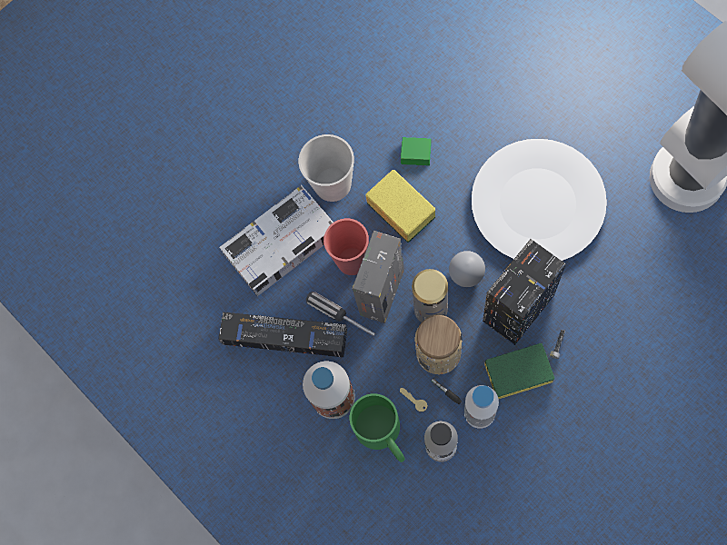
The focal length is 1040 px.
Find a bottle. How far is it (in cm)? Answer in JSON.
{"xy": [441, 440], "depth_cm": 145.4}
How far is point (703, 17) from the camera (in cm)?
175.9
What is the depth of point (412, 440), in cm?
158.4
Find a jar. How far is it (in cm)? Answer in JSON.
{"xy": [438, 344], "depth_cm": 150.8}
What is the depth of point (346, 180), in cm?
163.0
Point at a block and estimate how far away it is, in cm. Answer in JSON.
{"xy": [415, 151], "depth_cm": 169.8}
